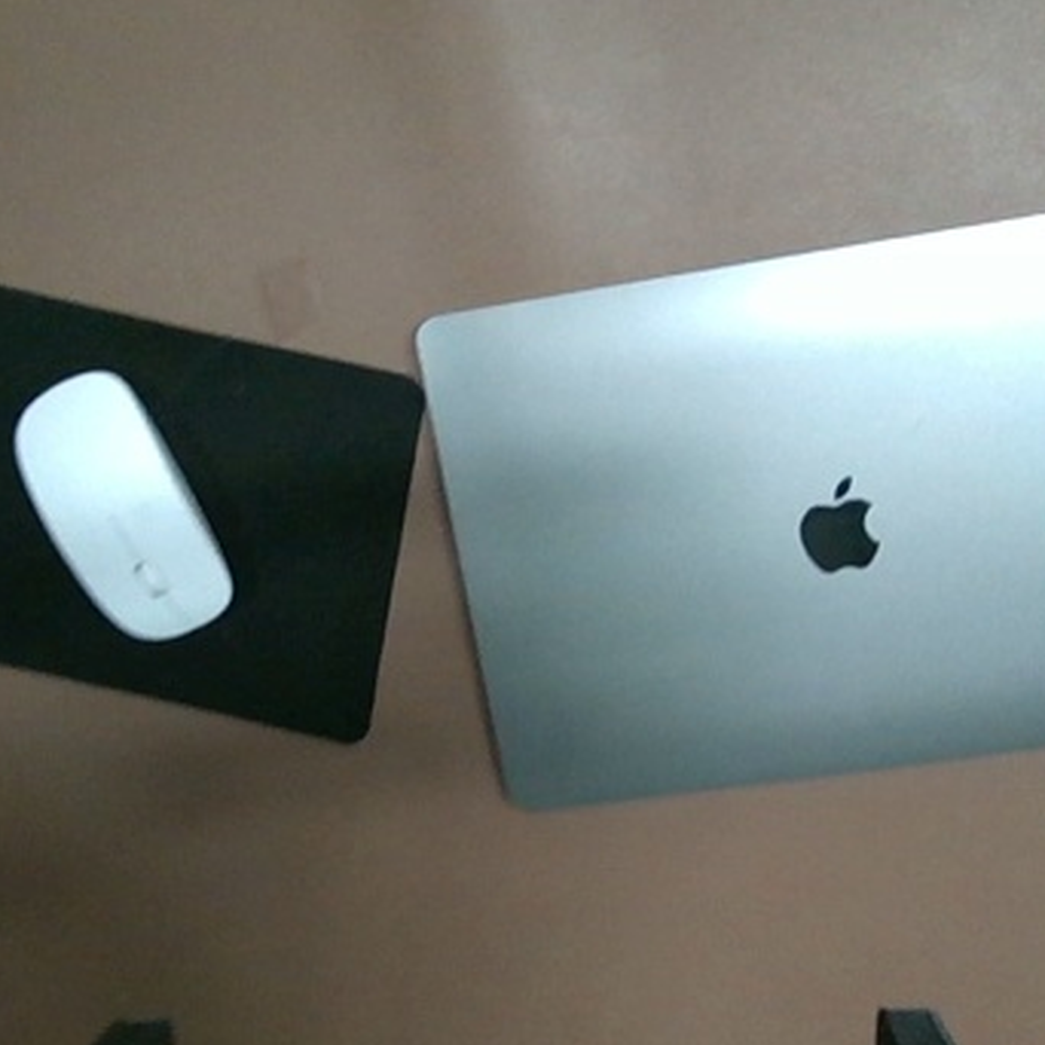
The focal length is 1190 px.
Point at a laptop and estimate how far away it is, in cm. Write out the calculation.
Position in the image: (866, 505)
Opposite edges: (810, 255), (894, 765)
Span in the image = √((894 - 810)² + (765 - 255)²) = 517 px
Actual span ≈ 21.0 cm
Depth = focal length × actual span / span in the image = 1190 × 21.0 / 517 = 48.3 cm
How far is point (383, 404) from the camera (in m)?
0.478
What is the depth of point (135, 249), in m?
0.470
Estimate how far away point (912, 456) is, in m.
0.464
